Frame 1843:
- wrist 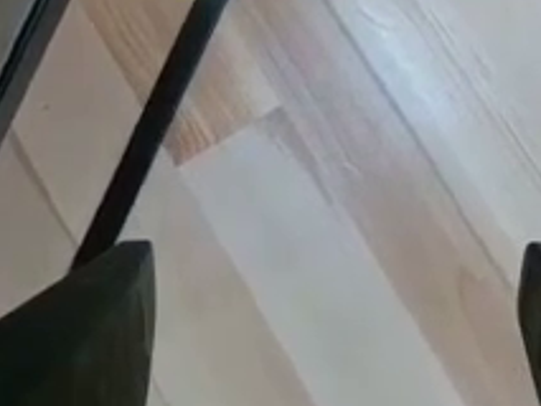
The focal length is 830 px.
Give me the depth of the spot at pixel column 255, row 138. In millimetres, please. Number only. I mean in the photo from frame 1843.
300
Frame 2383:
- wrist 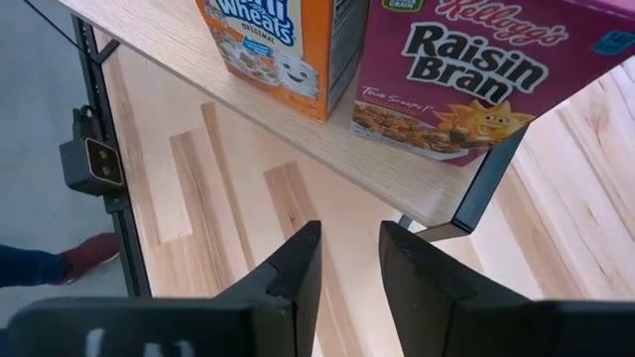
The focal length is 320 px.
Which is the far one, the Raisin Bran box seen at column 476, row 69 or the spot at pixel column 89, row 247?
spot at pixel column 89, row 247
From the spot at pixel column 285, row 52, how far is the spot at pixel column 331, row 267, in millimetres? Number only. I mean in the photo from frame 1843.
80
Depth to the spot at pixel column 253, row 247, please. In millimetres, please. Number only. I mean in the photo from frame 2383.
323
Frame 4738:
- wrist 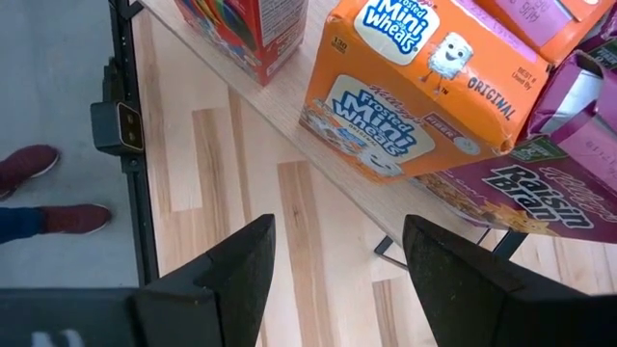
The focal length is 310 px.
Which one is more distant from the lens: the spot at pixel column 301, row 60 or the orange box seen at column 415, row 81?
spot at pixel column 301, row 60
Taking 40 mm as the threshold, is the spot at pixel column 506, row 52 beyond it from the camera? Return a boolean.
true
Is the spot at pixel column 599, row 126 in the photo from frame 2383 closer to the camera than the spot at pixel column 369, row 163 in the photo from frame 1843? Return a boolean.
false
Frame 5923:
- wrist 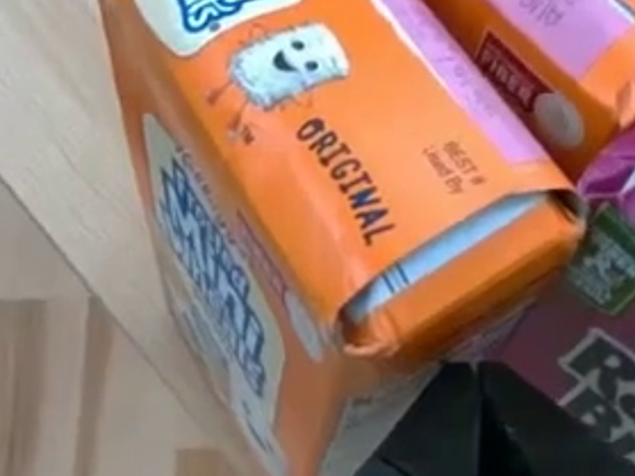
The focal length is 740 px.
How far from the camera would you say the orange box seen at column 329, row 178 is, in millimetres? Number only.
91
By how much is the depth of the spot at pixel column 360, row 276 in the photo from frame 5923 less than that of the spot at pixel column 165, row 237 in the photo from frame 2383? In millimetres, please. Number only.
238
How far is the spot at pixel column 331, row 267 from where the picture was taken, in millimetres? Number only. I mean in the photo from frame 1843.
296
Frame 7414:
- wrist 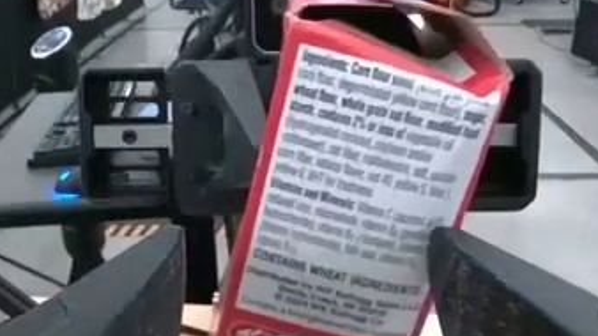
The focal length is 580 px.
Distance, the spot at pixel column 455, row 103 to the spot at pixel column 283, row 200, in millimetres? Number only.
38
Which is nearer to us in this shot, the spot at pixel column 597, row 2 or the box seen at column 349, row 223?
box seen at column 349, row 223
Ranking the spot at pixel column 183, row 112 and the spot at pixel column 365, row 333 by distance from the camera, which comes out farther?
spot at pixel column 183, row 112
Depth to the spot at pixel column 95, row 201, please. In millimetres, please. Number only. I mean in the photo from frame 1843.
298
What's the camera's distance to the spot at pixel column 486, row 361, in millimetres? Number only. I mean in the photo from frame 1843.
292
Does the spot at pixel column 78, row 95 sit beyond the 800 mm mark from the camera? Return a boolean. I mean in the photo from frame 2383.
true
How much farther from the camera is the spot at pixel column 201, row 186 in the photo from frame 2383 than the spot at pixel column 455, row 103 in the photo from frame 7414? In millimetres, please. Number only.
229
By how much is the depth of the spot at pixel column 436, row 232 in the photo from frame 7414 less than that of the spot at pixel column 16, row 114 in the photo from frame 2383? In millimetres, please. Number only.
1084
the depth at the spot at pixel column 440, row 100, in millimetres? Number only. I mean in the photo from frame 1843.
299
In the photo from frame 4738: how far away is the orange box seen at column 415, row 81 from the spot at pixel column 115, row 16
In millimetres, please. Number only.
389
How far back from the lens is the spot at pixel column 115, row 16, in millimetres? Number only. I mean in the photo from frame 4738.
350
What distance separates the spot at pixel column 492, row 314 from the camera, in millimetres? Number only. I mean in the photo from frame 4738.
62
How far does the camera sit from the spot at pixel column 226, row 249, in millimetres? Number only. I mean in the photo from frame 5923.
114
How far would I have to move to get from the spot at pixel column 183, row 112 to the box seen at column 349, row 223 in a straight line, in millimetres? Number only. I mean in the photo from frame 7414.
148
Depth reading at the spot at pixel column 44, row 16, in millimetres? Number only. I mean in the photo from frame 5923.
253
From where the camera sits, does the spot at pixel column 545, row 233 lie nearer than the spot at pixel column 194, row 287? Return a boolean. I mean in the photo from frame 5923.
true
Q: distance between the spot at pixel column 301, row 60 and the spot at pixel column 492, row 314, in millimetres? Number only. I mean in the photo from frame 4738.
196
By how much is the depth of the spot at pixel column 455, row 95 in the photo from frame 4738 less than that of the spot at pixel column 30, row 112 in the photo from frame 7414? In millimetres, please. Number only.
1213
